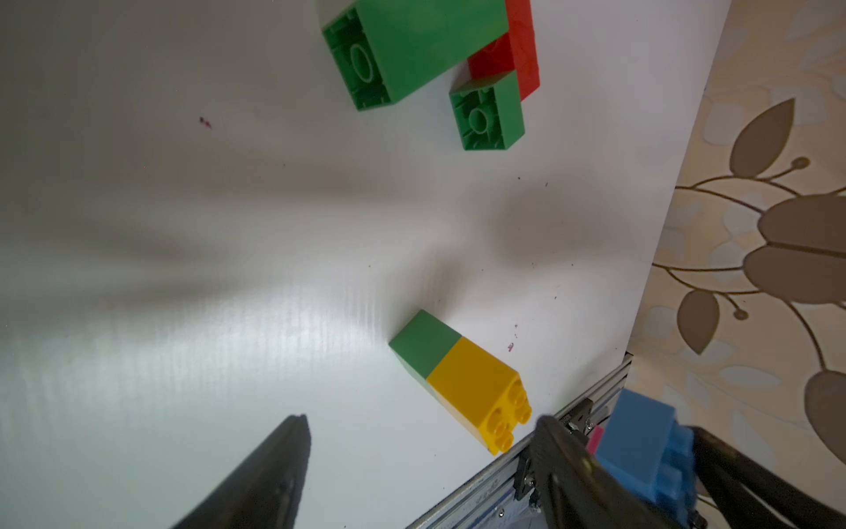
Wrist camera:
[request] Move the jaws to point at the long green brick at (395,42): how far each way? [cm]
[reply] Shift 1.0cm left and 10.7cm up.
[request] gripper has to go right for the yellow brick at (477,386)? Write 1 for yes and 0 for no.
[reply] 1
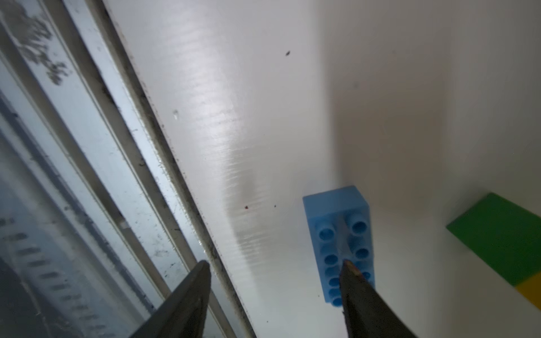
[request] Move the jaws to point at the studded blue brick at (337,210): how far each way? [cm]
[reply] Shift 3.1cm right and 2.7cm up.
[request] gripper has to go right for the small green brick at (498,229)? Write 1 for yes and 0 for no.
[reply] 1
